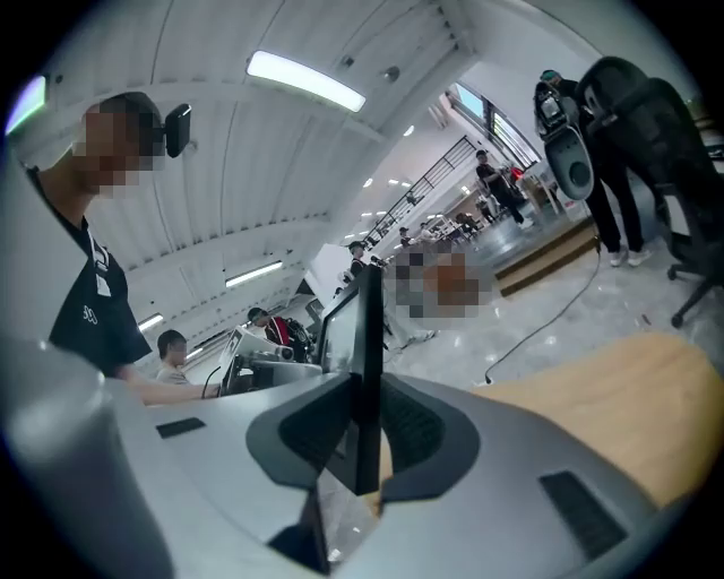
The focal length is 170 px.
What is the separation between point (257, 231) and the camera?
7.501ft

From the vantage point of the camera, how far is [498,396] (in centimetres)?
40.2

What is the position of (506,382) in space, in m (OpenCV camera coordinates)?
(0.451, 0.296, 0.419)

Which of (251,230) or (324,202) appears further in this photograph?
(324,202)

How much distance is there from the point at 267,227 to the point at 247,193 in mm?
738

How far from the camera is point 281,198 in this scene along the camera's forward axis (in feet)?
7.043

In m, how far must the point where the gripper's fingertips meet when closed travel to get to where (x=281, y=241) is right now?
3.488

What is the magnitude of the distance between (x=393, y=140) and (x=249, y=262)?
3.236 meters

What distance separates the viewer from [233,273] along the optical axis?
276.5 centimetres

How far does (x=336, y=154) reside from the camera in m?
2.043

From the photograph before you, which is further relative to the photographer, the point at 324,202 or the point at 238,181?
the point at 324,202

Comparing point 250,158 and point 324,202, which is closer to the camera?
point 250,158

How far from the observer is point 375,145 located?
218.2cm

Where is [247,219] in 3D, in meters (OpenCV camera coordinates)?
(-1.673, -0.999, 2.037)

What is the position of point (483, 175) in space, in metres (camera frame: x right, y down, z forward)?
(1.969, -1.923, 2.215)

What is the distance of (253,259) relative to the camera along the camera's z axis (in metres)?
2.913

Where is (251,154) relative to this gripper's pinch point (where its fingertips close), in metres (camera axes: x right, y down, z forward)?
(-1.173, -1.465, 1.191)

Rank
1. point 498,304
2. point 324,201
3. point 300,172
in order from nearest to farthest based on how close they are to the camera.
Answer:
point 498,304
point 300,172
point 324,201

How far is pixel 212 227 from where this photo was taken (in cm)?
168.1

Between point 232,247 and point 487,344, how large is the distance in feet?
10.809

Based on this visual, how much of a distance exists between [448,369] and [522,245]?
1.919 m

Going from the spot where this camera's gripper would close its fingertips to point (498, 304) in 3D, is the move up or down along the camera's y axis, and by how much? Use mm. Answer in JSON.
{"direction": "down", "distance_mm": 101}

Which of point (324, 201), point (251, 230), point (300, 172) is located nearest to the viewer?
point (300, 172)

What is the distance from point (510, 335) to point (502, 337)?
71mm

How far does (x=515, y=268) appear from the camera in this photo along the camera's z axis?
165.6 centimetres

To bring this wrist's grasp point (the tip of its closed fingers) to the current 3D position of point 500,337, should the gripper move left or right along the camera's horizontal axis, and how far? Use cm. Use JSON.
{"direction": "right", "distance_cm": 113.8}

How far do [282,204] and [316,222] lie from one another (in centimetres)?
88.6
